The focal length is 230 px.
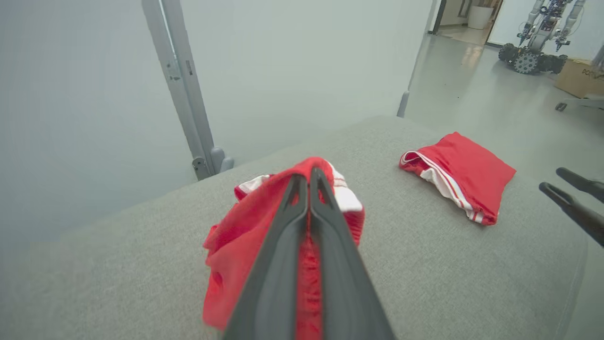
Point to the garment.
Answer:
(231, 240)

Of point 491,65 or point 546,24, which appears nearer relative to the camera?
point 546,24

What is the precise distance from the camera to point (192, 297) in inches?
9.92

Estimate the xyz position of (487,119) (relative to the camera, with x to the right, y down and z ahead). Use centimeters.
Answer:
(143.7, -32.8, 174.3)

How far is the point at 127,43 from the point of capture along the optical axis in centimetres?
46.2

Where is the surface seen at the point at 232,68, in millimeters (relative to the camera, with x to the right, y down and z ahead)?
(-189, -255, 622)

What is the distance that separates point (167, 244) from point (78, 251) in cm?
12.6

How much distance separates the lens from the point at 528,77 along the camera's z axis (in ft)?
7.906

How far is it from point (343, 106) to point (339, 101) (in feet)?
0.120

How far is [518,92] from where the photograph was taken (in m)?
2.108

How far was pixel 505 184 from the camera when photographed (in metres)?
0.419

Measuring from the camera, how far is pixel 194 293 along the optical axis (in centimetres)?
25.6

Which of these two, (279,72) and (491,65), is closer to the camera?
(279,72)

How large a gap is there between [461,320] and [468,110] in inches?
82.76

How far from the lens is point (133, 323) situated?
23.0 cm

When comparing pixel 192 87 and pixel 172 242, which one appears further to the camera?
pixel 192 87

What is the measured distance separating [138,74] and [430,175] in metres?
0.632

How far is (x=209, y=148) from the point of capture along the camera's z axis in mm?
708
